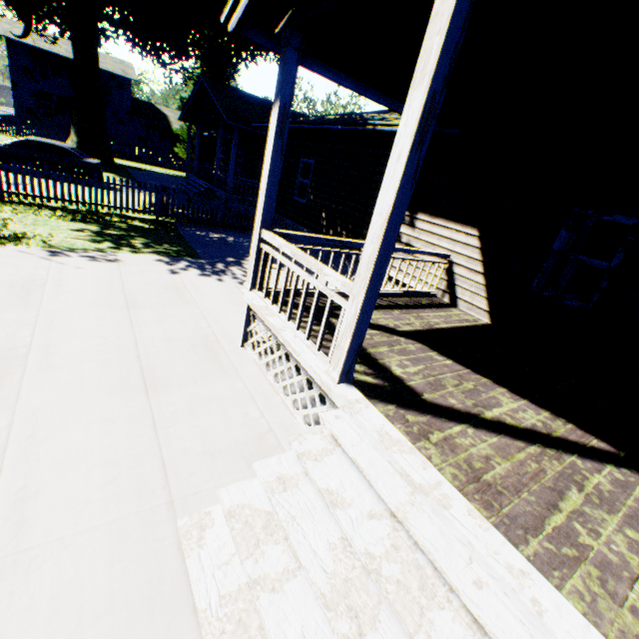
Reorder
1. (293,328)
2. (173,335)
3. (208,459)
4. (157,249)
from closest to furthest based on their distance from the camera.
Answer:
(208,459), (293,328), (173,335), (157,249)

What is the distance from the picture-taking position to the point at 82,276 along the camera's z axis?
21.9ft

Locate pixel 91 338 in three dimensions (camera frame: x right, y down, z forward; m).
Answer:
(-3.44, 0.29, 4.82)

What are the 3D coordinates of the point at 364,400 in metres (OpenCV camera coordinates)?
(0.46, 0.82, 3.20)

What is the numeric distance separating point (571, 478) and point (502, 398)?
118cm

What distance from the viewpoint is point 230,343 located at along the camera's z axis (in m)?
5.62

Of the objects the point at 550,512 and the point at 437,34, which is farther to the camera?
the point at 550,512

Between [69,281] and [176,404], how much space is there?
4.33 metres

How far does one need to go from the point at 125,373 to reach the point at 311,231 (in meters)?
9.48

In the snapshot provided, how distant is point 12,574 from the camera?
2.22 metres

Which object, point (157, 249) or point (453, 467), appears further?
point (157, 249)

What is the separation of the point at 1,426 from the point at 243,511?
267 cm

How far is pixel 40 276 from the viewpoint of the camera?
625 cm

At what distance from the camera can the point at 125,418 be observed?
364 cm

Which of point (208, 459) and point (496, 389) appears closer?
point (208, 459)

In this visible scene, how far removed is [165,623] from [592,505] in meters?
3.47

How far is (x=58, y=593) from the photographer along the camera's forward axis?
219 cm

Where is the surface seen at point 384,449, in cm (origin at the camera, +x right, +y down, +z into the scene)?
(55, 109, 268)

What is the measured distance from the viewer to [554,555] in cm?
222

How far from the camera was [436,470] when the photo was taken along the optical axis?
2.57 m

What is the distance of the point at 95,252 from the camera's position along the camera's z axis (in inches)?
318

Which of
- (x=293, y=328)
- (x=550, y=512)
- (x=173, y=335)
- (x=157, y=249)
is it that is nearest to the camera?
(x=550, y=512)

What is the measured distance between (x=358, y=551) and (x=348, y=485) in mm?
495
